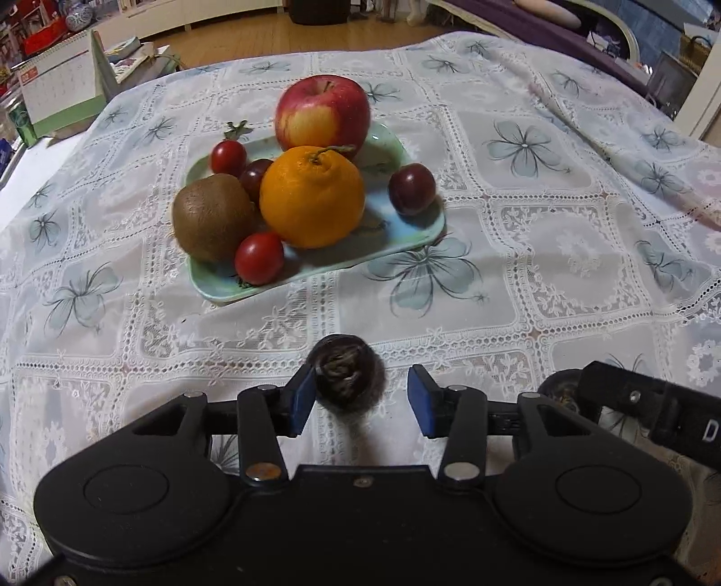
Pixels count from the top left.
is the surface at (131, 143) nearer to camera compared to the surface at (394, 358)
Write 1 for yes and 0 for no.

0

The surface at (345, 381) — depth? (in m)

0.169 m

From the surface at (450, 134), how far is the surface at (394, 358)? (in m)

0.219 m

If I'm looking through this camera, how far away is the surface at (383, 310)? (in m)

0.209 m

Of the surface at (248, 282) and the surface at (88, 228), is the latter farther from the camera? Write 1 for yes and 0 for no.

1

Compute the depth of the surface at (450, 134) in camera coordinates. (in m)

0.286 m

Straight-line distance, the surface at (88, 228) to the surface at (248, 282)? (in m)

0.199 m

